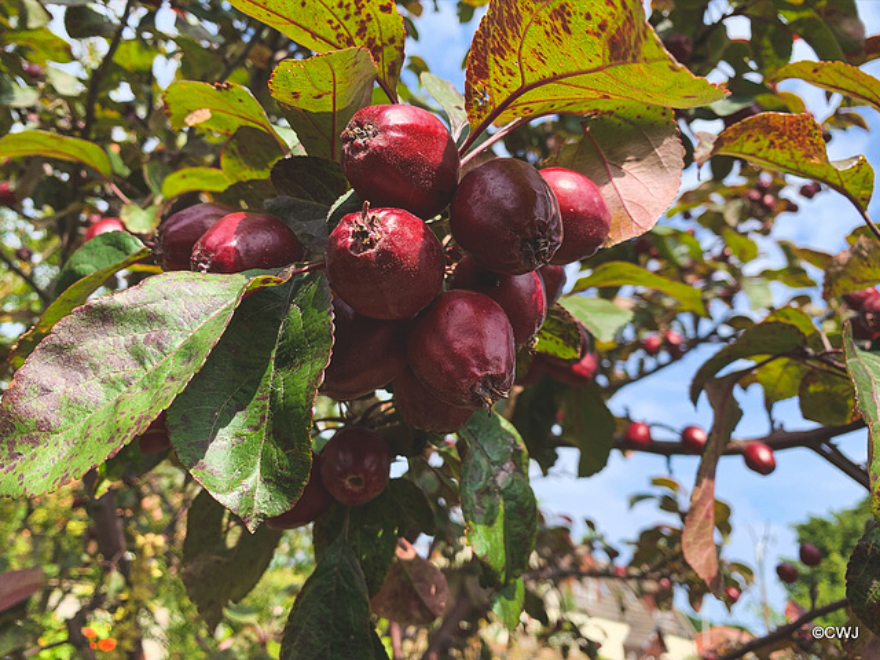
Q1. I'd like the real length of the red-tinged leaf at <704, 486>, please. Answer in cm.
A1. Maybe 9.3 centimeters.

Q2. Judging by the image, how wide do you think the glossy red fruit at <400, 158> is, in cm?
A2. That'd be about 3.2 centimeters.

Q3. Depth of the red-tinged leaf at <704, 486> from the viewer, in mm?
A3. Its depth is about 388 millimeters.

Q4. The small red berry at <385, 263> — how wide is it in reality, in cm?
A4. I'd estimate 3.4 centimeters.

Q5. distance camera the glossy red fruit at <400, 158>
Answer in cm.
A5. Its depth is about 23.9 centimeters.

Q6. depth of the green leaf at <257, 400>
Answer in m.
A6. I'd estimate 0.228 meters.

